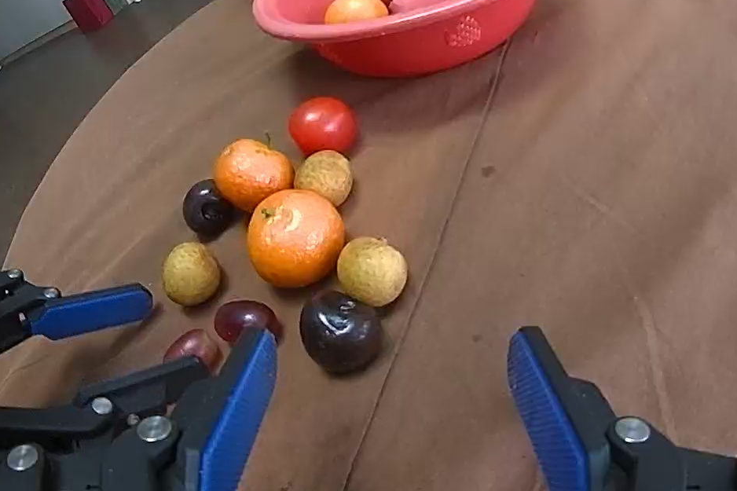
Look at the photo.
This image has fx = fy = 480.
Hey, can you tell me if the orange near (293, 229) is narrower than 0.02 m? Reply YES or NO. -> NO
Where the orange near (293, 229) currently is, that's where the red tomato near (324, 123) should go; what's the move in the camera's left/right, up/down and forward/back directions? -> Left: 0.005 m, down: 0.048 m and back: 0.045 m
